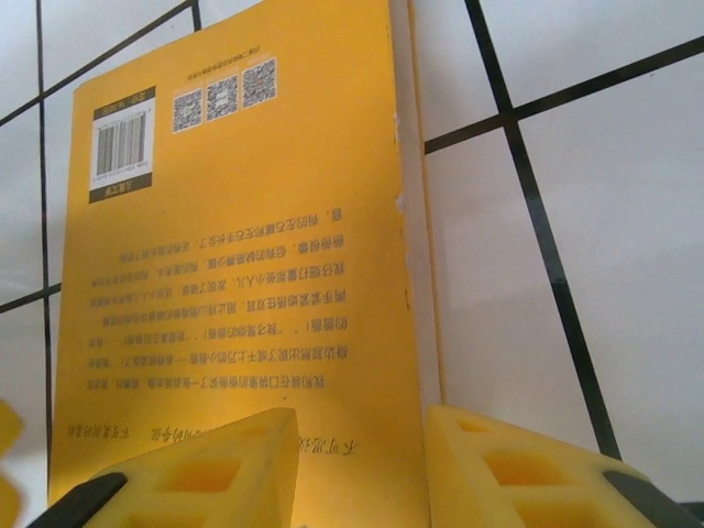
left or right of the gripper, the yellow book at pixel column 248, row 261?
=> left
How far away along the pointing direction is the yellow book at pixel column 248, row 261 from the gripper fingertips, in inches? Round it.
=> about 2 in
